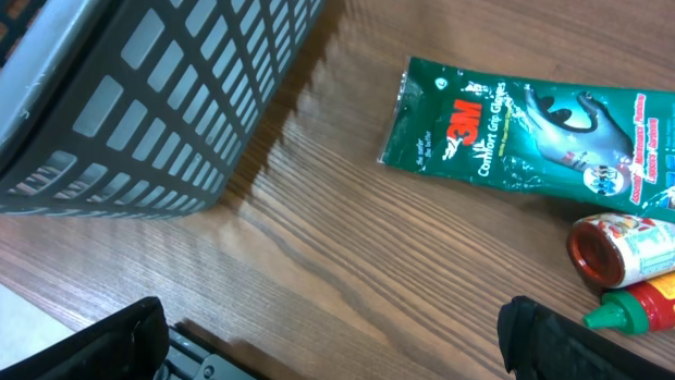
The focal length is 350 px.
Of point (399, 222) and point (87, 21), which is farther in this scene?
point (399, 222)

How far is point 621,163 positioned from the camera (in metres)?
0.322

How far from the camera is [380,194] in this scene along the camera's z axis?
0.382 metres

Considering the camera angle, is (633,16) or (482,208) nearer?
(482,208)

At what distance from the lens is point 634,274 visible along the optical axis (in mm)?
298

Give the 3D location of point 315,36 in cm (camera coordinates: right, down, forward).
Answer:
(-2.7, -18.5, 42.7)

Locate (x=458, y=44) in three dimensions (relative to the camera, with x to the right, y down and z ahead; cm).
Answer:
(14.5, -17.4, 42.0)

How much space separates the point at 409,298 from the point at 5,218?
1.474 ft

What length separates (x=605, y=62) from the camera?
409 millimetres

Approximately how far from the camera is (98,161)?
170mm

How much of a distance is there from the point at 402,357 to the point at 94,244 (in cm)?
34.6

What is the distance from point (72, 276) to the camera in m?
0.374

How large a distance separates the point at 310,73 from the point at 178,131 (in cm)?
22.7

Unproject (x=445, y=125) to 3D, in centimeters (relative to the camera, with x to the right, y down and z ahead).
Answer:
(11.6, -6.9, 37.7)

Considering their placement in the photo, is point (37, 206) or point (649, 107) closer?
point (37, 206)

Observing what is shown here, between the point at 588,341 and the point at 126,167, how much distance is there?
0.212m

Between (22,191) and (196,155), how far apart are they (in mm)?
127

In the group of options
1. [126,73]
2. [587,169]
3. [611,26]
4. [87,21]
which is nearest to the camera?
[87,21]

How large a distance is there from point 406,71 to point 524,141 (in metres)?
0.151

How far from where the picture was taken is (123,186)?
204 millimetres

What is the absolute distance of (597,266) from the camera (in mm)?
332

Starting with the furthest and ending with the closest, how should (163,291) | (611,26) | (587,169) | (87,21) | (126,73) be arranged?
(611,26), (163,291), (587,169), (126,73), (87,21)

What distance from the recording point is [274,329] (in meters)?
0.356
